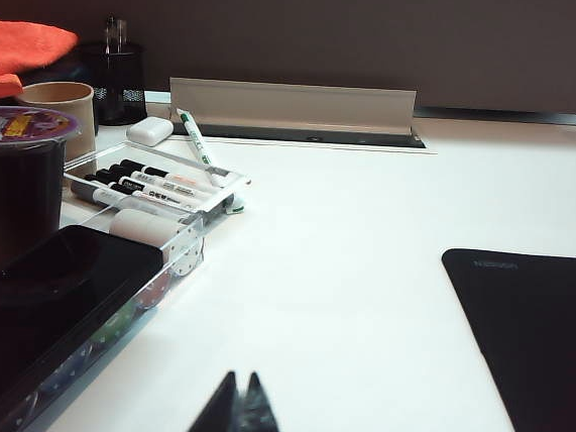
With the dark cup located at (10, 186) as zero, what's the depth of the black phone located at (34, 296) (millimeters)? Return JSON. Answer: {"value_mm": -49}
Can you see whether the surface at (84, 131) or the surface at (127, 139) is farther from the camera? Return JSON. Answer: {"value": "surface at (127, 139)"}
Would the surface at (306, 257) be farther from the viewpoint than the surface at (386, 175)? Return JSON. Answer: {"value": false}
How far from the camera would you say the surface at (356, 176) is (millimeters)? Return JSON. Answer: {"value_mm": 544}
